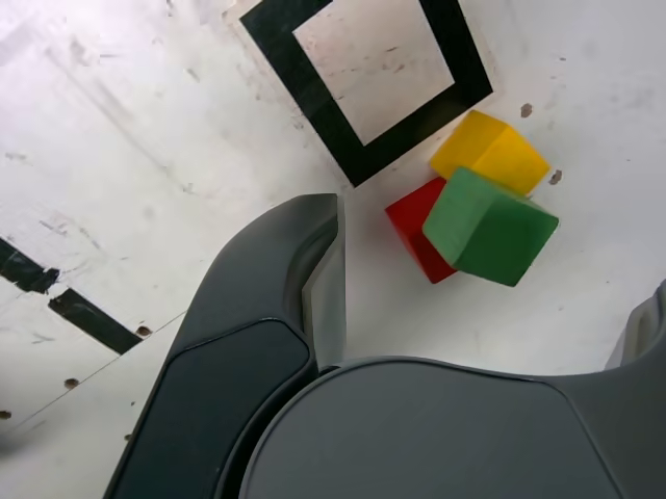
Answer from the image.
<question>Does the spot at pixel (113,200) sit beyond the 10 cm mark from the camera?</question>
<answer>Yep</answer>
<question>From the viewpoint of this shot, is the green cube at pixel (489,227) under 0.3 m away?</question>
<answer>Yep</answer>
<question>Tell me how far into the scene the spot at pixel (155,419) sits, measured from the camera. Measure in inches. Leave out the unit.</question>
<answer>2.5</answer>
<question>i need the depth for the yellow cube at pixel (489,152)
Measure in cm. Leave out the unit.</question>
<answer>20.8</answer>
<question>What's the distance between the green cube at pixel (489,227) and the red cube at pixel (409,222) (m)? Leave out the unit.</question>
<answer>0.059</answer>
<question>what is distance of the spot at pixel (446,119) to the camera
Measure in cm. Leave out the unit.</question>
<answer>23.3</answer>
